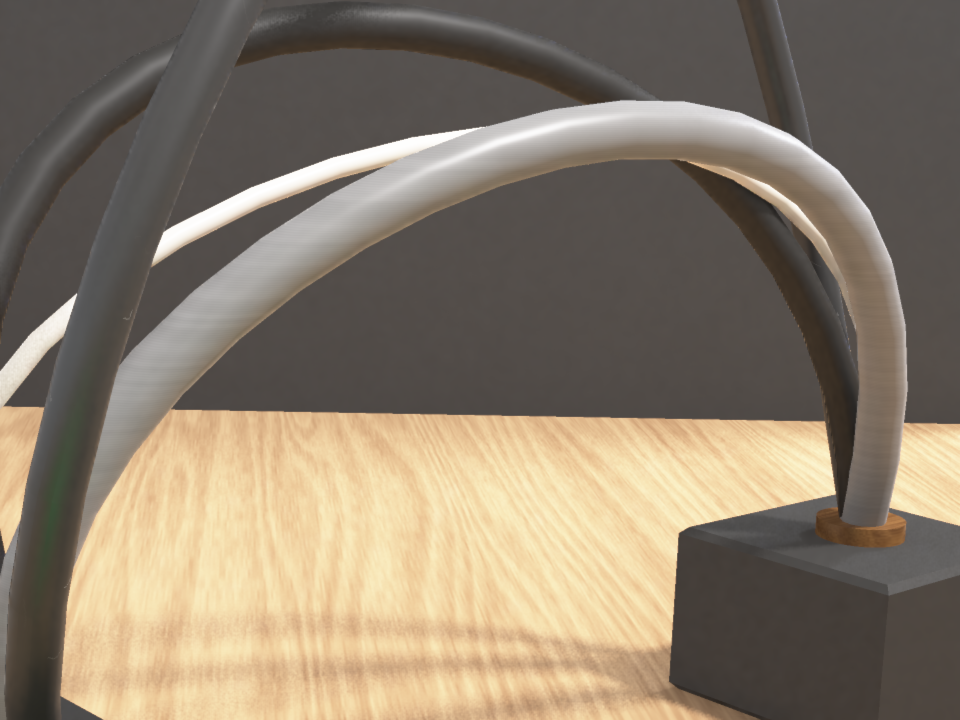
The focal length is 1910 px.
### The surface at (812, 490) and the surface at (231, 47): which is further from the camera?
The surface at (812, 490)

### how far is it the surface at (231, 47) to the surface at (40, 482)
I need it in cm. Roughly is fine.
~8 cm

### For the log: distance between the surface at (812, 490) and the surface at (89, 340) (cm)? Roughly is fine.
~53 cm

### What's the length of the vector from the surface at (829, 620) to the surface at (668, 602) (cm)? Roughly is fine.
~13 cm

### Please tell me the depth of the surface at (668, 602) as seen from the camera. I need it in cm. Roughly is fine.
~63 cm

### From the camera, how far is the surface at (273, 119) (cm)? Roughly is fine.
~87 cm

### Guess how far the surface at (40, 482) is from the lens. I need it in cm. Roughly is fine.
~31 cm

